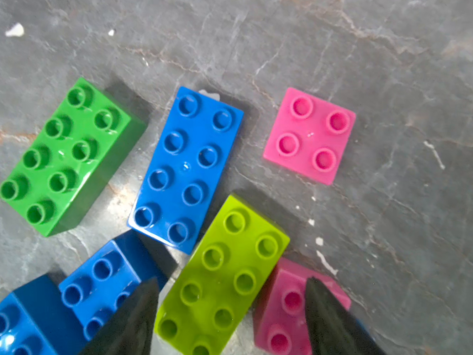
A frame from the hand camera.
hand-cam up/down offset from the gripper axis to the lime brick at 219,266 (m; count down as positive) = -0.003
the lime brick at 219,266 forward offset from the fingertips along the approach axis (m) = 0.008
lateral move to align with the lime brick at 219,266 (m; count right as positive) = -0.006
